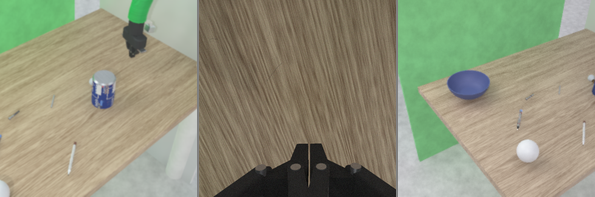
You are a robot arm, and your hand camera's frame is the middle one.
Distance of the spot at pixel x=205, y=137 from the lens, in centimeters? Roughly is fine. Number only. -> 15
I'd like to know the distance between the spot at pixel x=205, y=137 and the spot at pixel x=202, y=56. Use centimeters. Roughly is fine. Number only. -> 7
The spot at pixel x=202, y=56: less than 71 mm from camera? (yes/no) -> No.
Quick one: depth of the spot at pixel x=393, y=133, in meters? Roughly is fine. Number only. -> 0.14
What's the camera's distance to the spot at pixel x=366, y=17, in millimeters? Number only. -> 121
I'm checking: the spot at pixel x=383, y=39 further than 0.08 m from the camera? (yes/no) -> Yes.
